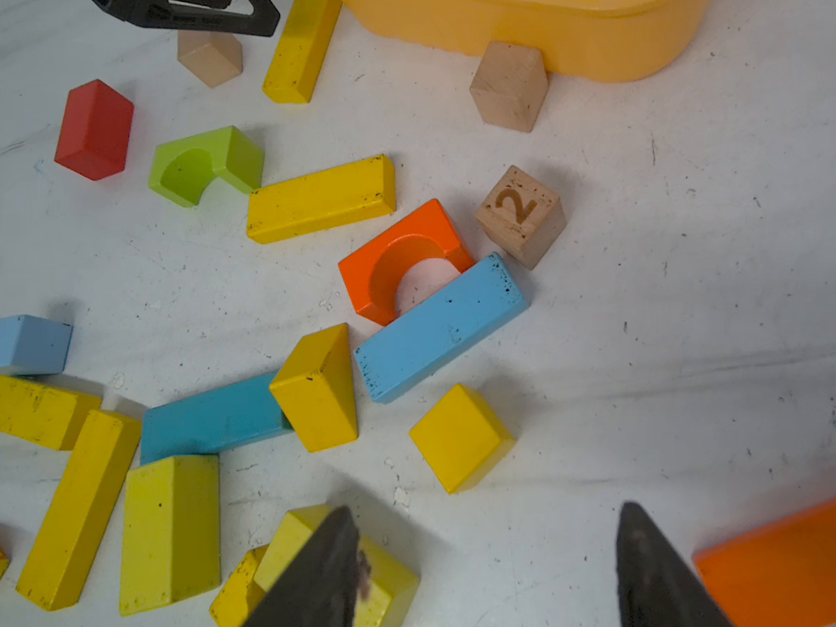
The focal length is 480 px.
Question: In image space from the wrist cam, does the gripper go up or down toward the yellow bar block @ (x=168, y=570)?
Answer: down

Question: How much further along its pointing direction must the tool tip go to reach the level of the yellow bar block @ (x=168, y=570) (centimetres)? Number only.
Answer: 7.0

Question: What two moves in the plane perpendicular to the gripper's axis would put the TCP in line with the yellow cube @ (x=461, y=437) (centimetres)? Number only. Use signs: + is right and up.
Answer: -1.0, -6.0

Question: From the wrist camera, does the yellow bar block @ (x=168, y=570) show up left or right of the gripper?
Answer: left

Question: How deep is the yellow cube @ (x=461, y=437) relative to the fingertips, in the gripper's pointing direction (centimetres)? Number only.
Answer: 8.2

